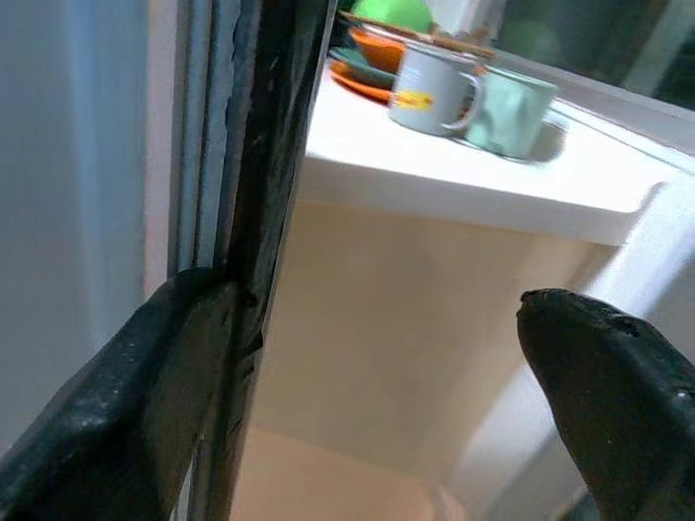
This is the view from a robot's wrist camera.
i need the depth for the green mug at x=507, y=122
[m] It's roughly 0.439 m from the lens.
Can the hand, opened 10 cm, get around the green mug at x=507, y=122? yes
